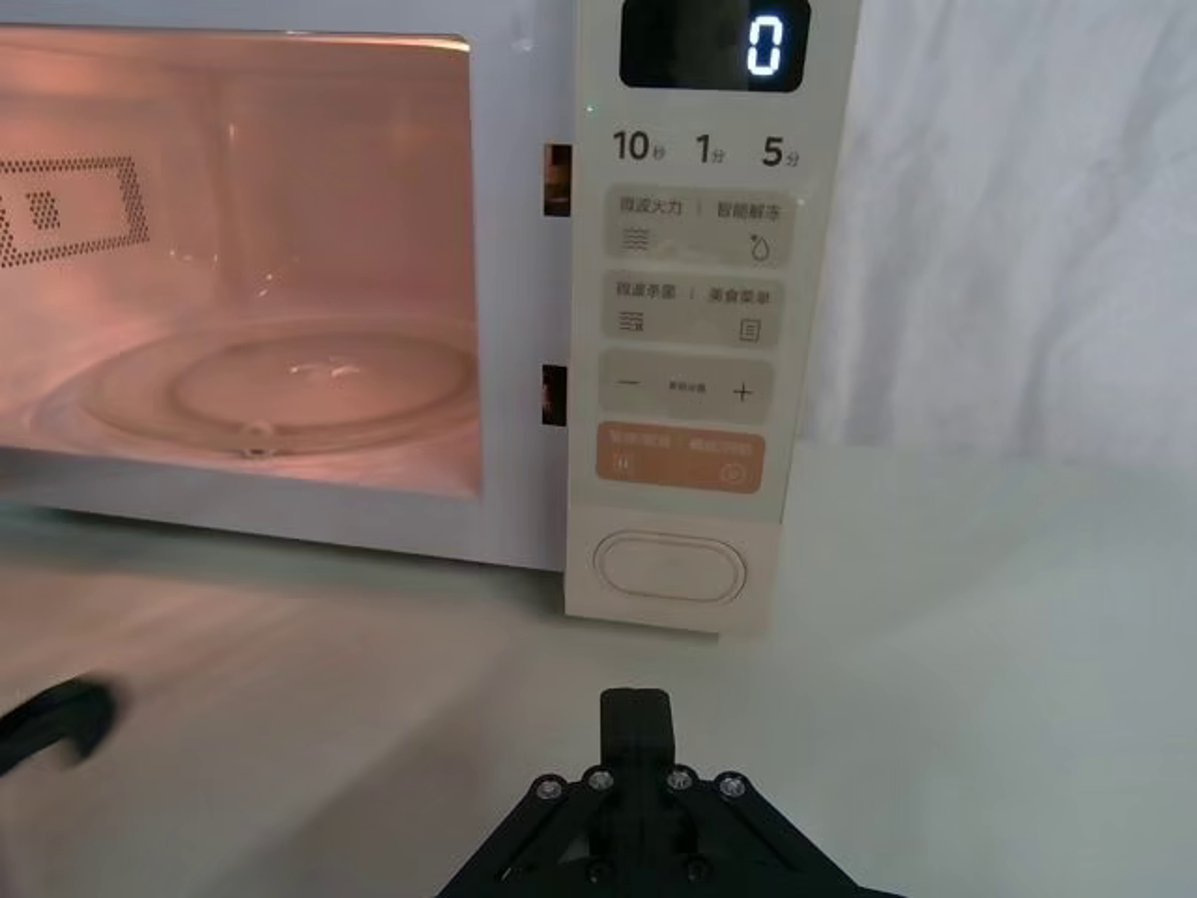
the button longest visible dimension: 5.8 centimeters
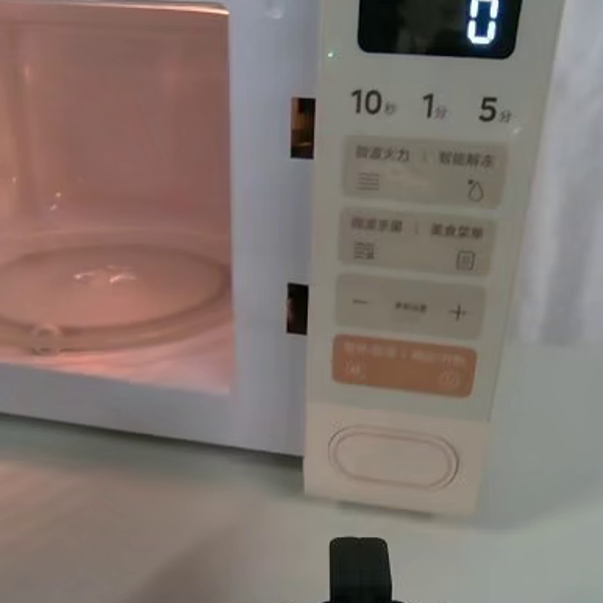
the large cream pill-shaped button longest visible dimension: 5.8 centimeters
